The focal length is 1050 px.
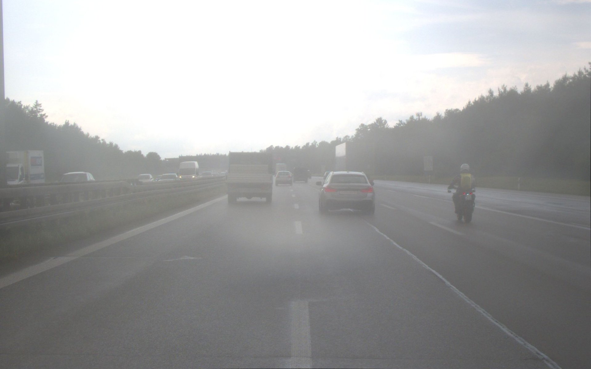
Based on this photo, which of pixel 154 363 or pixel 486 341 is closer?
pixel 154 363

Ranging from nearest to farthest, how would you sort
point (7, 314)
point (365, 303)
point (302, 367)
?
point (302, 367)
point (7, 314)
point (365, 303)

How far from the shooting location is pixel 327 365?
8406 millimetres

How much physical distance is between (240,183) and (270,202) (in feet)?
5.04

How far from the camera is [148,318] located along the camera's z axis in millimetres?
11110

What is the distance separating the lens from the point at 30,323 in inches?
417

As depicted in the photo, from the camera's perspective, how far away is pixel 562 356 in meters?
8.88

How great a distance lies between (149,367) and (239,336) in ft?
5.09

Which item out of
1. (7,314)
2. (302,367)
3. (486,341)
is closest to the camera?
(302,367)

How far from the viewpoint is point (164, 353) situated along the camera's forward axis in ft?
28.6

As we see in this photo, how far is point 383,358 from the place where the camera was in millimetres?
8880

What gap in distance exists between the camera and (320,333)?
32.6 ft

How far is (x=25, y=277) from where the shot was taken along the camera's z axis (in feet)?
48.8

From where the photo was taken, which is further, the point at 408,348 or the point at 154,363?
the point at 408,348

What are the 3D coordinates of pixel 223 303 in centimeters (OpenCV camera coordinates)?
(-81, 141, 1216)

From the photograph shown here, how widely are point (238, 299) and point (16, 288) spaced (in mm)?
3093

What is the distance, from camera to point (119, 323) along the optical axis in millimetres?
10703

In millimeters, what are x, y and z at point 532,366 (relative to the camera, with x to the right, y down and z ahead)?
(1909, 1470, 8421)

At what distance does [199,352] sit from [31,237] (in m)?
12.6

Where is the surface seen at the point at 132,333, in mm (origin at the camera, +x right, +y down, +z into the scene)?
(-1542, 1454, 10083)

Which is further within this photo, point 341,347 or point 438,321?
point 438,321

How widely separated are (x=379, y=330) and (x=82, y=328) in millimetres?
2892

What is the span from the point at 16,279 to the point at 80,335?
5.41 metres
